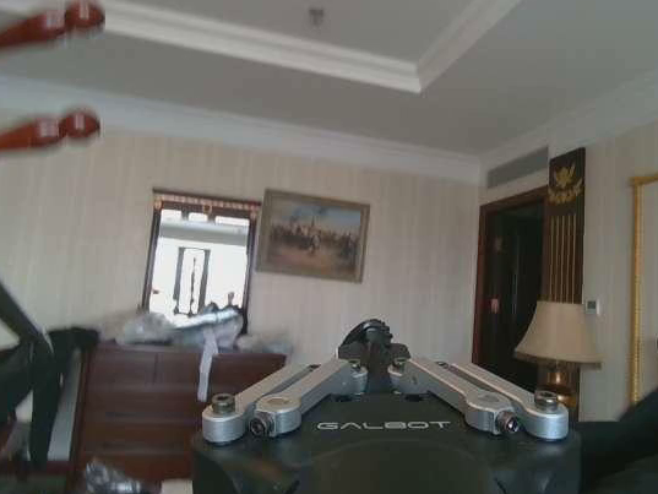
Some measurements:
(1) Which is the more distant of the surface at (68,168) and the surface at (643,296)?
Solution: the surface at (68,168)
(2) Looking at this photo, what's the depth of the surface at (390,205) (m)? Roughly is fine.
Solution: 3.8 meters
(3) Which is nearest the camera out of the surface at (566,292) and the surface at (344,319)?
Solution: the surface at (566,292)
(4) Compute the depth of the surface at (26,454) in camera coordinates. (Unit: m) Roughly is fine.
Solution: 2.6 meters
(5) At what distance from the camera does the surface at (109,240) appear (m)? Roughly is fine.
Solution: 3.3 meters
